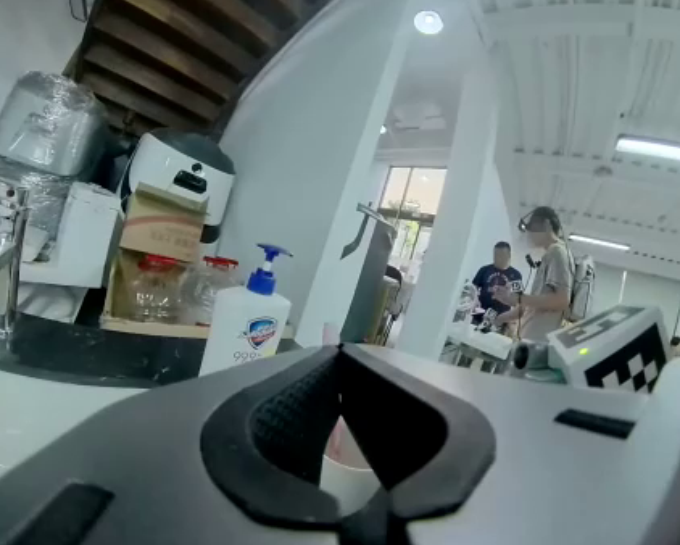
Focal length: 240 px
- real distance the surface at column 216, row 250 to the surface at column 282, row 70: 4.4 feet.
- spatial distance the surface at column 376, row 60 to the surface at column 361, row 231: 2.7 feet.
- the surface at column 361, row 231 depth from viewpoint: 4.2 feet.
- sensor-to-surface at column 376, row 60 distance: 2.6 feet.
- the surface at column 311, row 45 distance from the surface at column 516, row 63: 5.3 feet.
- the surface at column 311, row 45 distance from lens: 3.8 feet.
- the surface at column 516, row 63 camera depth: 4.0 feet.
